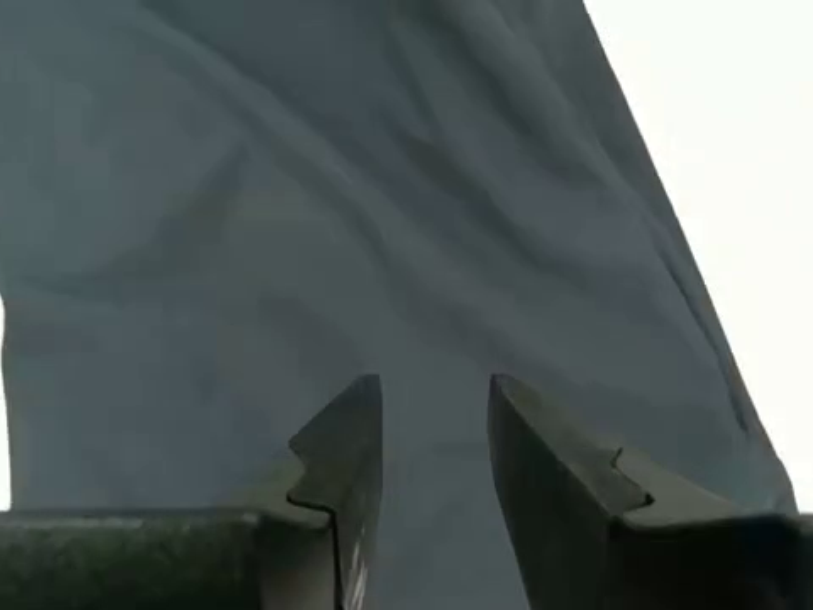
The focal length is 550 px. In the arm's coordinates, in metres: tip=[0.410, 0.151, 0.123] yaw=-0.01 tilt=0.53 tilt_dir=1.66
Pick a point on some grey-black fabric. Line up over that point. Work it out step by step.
Grey-black fabric: pixel (344, 221)
Going straight down, the gripper lands at: (425, 400)
Error right in the picture ≈ -0.033 m
Error up in the picture ≈ 0.076 m
Picture right, in the arm's axes = (cos(yaw), sin(yaw)) = (cos(-0.01), sin(-0.01)) = (1.000, -0.010)
Picture up, in the arm's axes = (-sin(yaw), cos(yaw)) = (0.010, 1.000)
Move = error right * picture right + error up * picture up = -0.033 * (1.000, -0.010) + 0.076 * (0.010, 1.000) = (-0.032, 0.076) m
New position = tip + move = (0.410, 0.151) + (-0.032, 0.076) = (0.378, 0.227) m
Length of the move = sqrt((-0.032)^2 + 0.076^2) = 0.082 m
Lined up already (within 0.02 m)? 0.082 >= 0.02, so no
